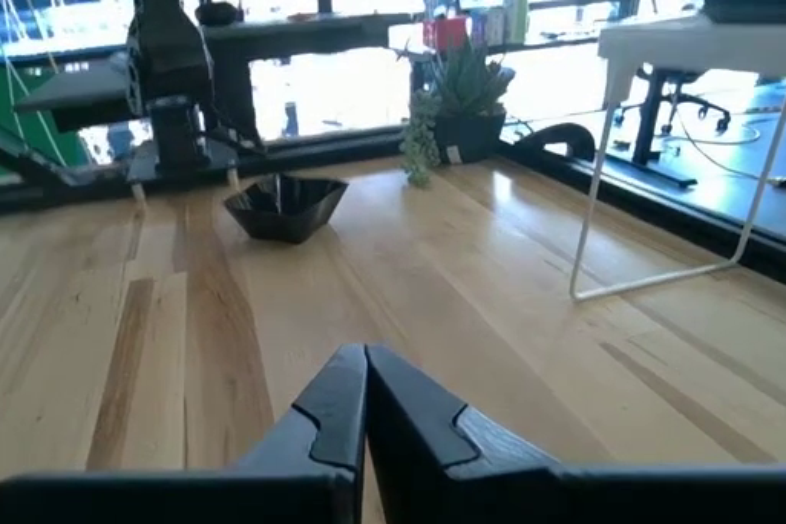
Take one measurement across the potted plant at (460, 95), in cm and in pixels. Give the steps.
True size ≈ 12.1 cm
Edge pixels: (446, 161), (471, 46)
Size in the image = √((471 - 446)² + (161 - 46)²) = 118 px
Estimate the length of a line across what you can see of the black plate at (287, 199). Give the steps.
True size ≈ 9.7 cm
Edge pixels: (224, 202), (331, 213)
Size in the image = √((331 - 224)² + (213 - 202)²) = 108 px
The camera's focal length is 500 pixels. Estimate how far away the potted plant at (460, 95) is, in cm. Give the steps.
Depth = focal length · true size / size in the image = 500 · 12.1 / 118 = 51.3 cm
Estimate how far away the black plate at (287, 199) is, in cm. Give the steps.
Depth = focal length · true size / size in the image = 500 · 9.7 / 108 = 44.9 cm
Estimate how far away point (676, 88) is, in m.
3.28
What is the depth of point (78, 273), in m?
0.41
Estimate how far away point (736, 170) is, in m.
2.74
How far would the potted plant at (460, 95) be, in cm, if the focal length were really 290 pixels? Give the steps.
Depth = focal length · true size / size in the image = 290 · 12.1 / 118 = 29.7 cm
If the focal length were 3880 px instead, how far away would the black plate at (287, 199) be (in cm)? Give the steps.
Depth = focal length · true size / size in the image = 3880 · 9.7 / 108 = 348.5 cm
